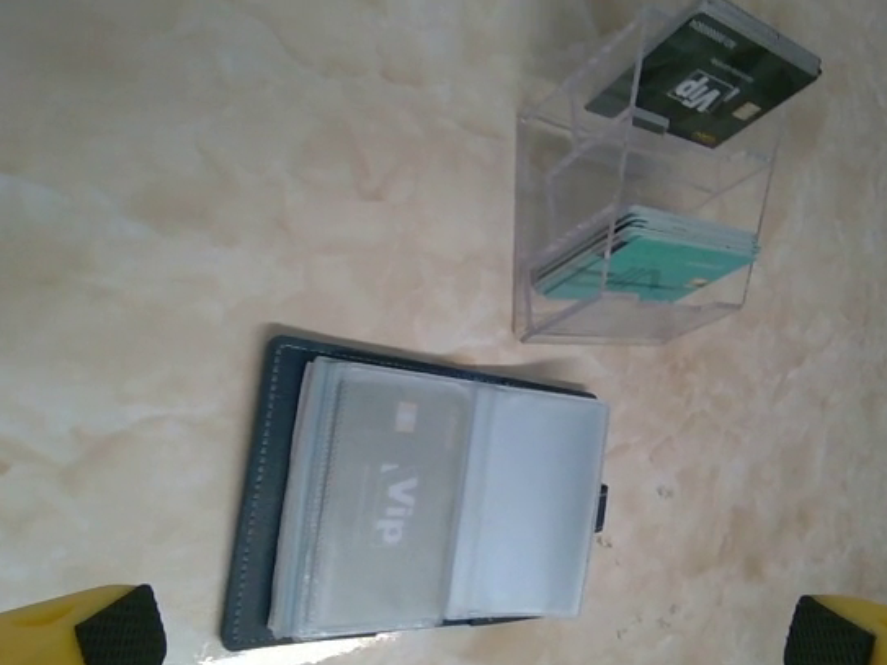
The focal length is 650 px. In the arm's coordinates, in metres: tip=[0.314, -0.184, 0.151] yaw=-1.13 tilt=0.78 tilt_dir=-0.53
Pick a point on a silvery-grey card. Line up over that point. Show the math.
Silvery-grey card: pixel (386, 513)
Where the gripper would land: (194, 480)
Offset right in the picture ≈ 0.063 m
Offset up in the picture ≈ -0.017 m
Picture right, in the arm's axes = (cos(yaw), sin(yaw)) = (cos(-1.13), sin(-1.13)) = (0.427, -0.904)
Picture up, in the arm's axes = (-sin(yaw), cos(yaw)) = (0.904, 0.427)
Move = offset right · picture right + offset up · picture up = 0.063 · (0.427, -0.904) + (-0.017) · (0.904, 0.427) = (0.012, -0.064) m
Target = tip + move = (0.314, -0.184) + (0.012, -0.064) = (0.326, -0.248) m
Length of the move = √(0.012² + (-0.064)²) = 0.065 m
Lined up before moving (within 0.02 m)? 0.065 ≥ 0.02, so no
